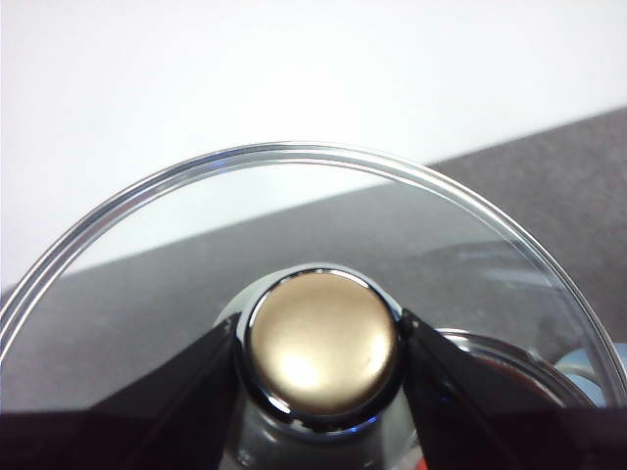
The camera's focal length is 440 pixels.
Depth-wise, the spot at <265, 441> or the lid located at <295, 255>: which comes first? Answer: The spot at <265, 441>
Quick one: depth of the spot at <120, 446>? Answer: 0.062 m
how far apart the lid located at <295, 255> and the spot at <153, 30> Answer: 0.389 m
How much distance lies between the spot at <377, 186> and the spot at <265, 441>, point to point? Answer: 0.789 m
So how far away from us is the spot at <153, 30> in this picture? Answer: 0.601 m
